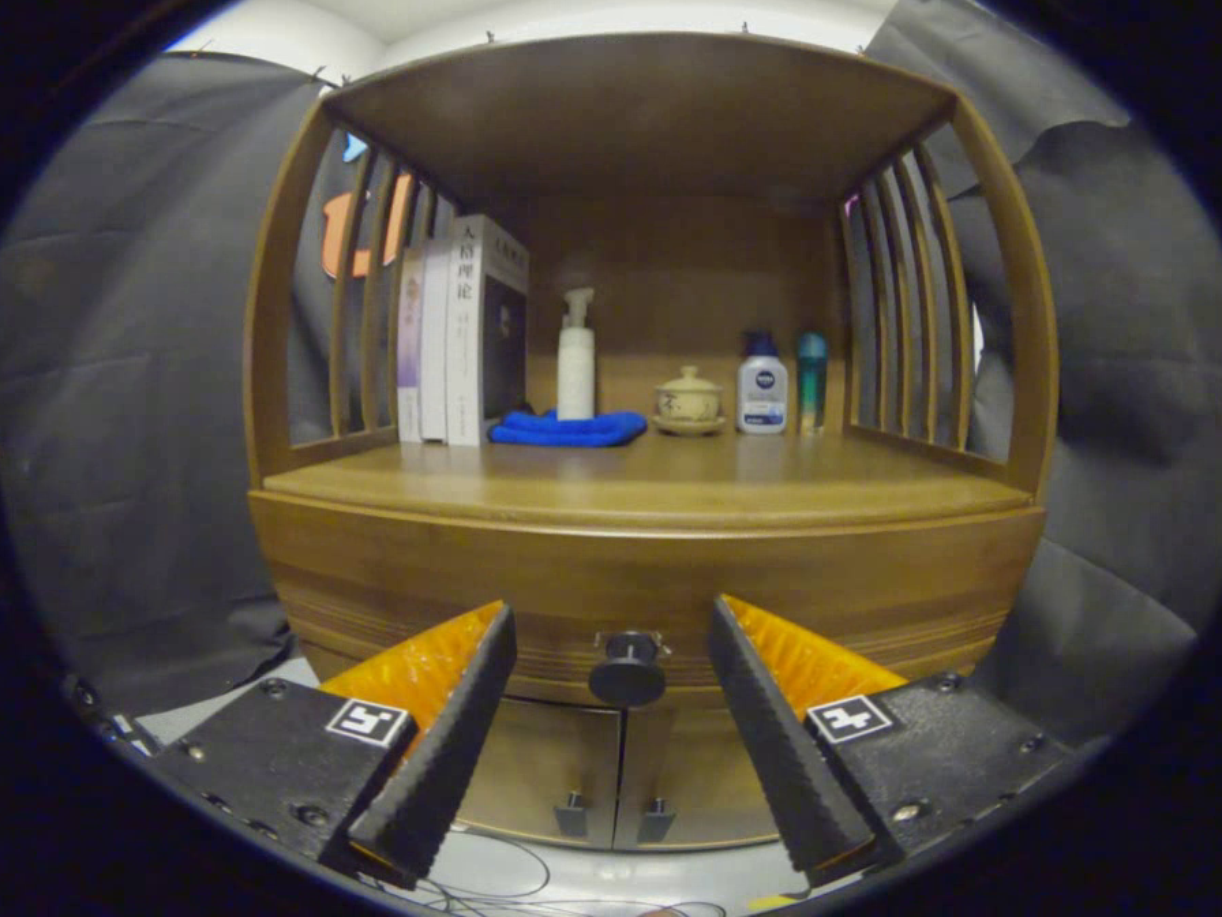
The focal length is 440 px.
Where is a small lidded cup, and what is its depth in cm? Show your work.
Pixel: (689, 401)
Edge pixels: (653, 401), (722, 401)
Size in the image = 722 - 653 = 69 px
Actual size ≈ 7.6 cm
Depth = focal length × actual size / size in the image = 440 × 7.6 / 69 = 48.5 cm
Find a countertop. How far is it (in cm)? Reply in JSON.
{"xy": [645, 481], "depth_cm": 29.2}
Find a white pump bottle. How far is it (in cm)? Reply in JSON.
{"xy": [577, 365], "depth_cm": 51.8}
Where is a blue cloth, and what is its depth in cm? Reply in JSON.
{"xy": [566, 429], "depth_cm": 43.7}
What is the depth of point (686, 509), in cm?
23.1
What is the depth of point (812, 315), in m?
0.518
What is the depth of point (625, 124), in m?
0.336
